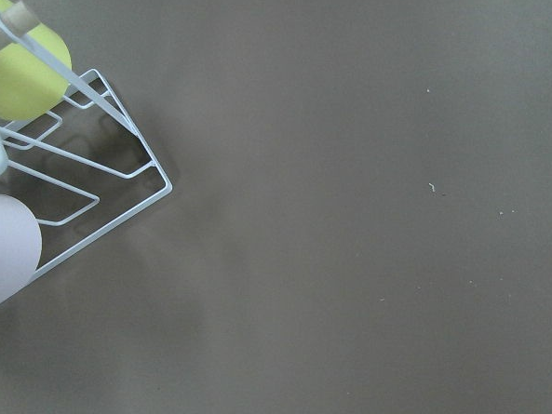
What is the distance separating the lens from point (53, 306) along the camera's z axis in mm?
380

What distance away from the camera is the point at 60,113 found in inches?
15.88

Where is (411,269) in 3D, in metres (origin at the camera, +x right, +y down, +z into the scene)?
(0.115, 0.053, 0.365)

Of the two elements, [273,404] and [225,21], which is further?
[225,21]

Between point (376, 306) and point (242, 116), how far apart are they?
0.20 m

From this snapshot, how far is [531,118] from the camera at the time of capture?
0.38m

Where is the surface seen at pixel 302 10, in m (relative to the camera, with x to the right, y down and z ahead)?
(0.025, -0.182, 0.406)

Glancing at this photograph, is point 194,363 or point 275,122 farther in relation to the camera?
point 275,122

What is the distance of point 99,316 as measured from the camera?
376mm

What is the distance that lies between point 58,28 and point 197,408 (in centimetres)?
37.4

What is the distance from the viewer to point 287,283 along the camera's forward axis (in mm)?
370

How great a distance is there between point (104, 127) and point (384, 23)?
0.897ft

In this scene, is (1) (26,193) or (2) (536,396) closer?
(2) (536,396)

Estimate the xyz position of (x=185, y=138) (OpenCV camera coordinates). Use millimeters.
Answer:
(-82, -62, 395)

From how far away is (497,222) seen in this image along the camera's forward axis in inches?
14.41

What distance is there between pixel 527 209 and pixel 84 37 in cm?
43.2

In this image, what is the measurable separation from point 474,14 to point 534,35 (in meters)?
0.06

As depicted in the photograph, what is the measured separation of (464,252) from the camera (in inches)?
14.33

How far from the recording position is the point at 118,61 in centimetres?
41.0

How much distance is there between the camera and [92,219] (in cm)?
38.8

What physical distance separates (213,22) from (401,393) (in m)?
0.37
